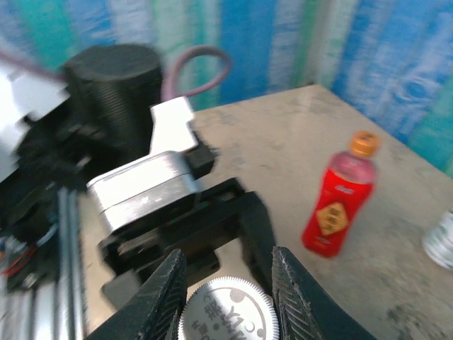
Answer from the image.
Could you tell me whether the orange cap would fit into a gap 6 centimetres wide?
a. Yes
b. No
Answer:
a
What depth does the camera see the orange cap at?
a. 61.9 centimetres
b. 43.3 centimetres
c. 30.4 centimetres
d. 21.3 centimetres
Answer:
c
